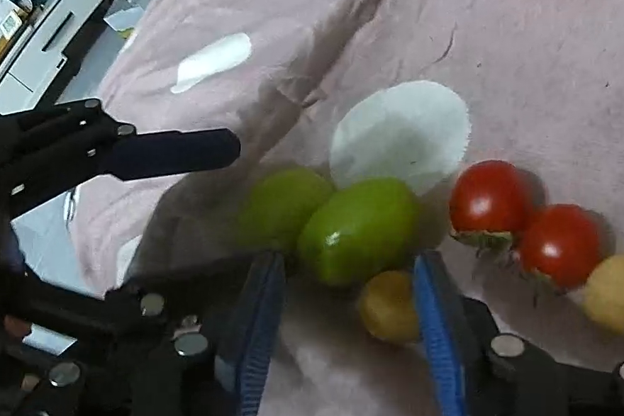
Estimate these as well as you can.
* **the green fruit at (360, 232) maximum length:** 46 millimetres
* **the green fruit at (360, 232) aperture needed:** 32 millimetres
